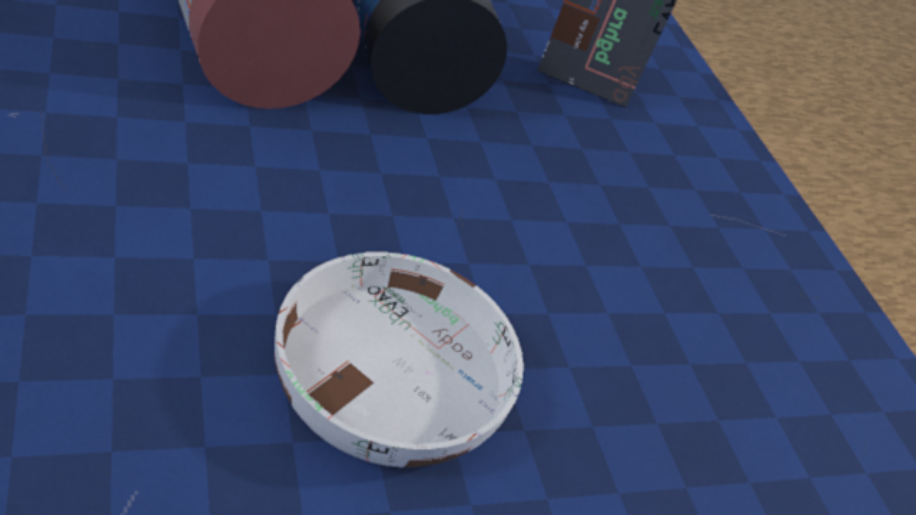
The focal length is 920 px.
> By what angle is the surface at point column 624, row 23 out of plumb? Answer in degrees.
0°
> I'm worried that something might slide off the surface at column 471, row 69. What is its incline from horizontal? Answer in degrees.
90°
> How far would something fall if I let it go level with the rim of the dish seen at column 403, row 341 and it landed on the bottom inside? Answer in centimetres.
1.1 cm
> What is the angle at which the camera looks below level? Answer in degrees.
42°
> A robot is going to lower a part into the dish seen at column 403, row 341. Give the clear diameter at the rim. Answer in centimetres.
6.4 cm
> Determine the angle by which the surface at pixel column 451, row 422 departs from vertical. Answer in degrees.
90°
